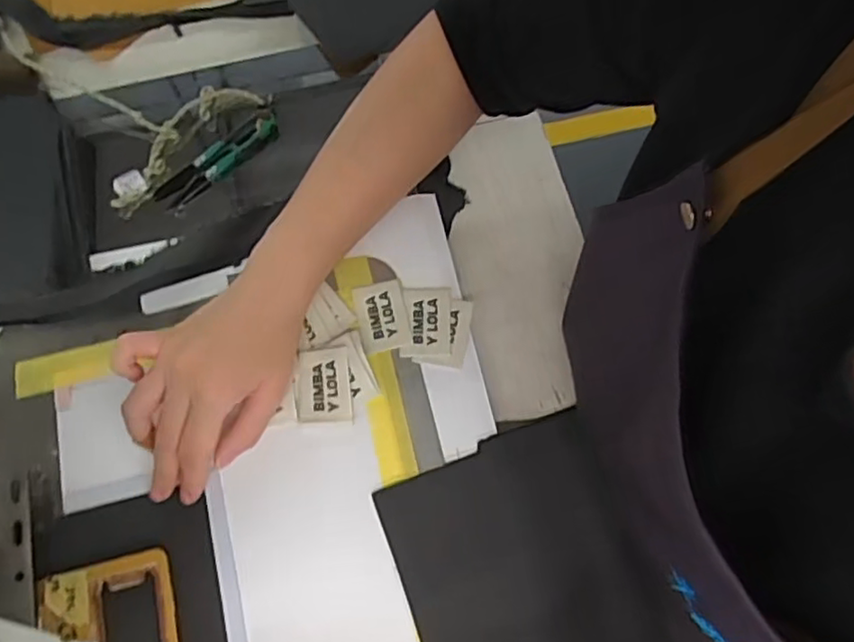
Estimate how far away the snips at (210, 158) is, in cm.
48.3
